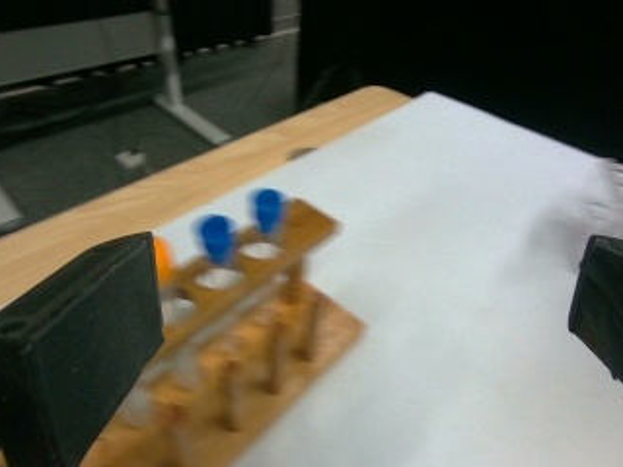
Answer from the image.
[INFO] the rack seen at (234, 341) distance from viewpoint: 10.5 in
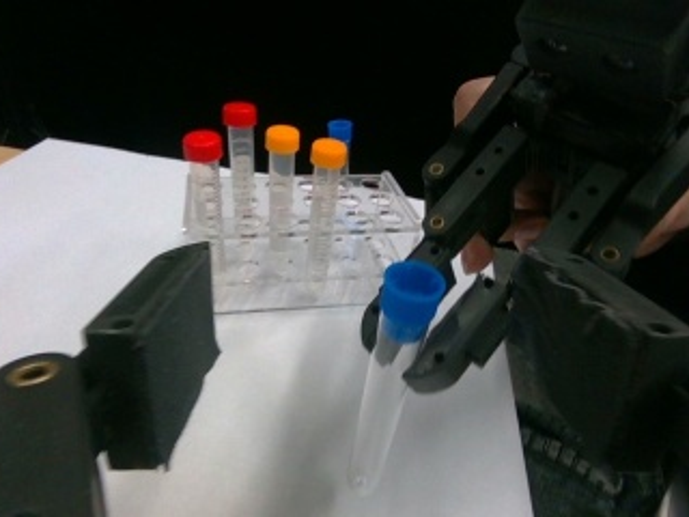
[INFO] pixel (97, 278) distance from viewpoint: 13.5 in
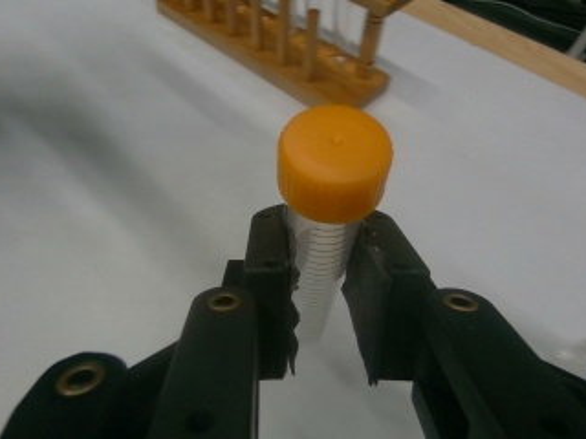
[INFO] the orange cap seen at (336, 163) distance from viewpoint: 2.2 in
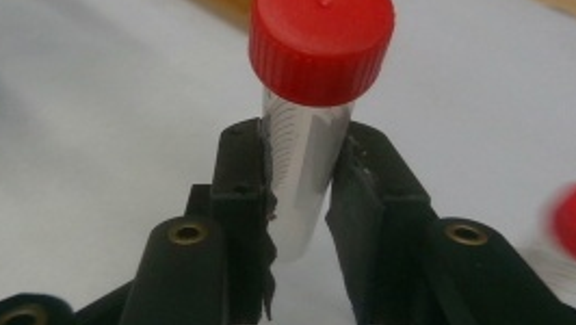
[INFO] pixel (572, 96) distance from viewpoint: 13.1 in
